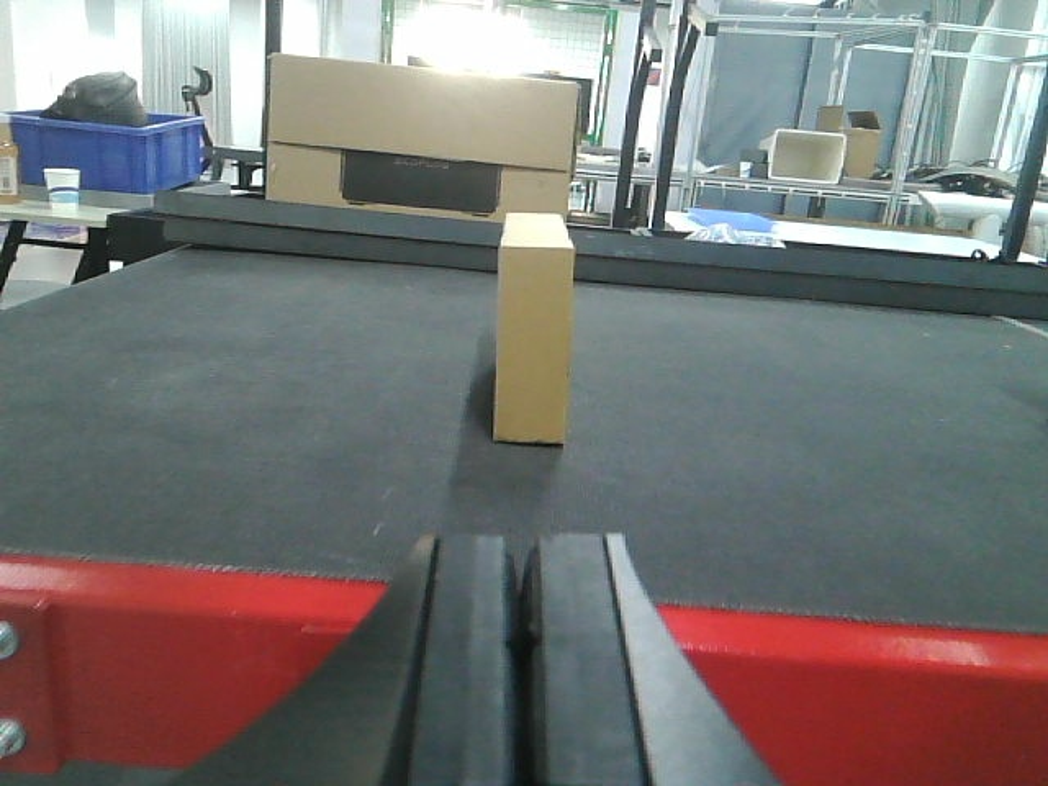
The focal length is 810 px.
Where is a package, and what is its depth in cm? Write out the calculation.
Location: (534, 326)
Edge pixels: (497, 327), (572, 329)
Size in the image = √((572 - 497)² + (329 - 327)²) = 75 px
Actual size ≈ 5.3 cm
Depth = focal length × actual size / size in the image = 810 × 5.3 / 75 = 57.2 cm
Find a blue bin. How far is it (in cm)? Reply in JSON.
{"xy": [108, 146], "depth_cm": 181.5}
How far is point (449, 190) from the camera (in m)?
1.242
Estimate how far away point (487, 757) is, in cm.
7.5
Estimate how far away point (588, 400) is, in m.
0.731
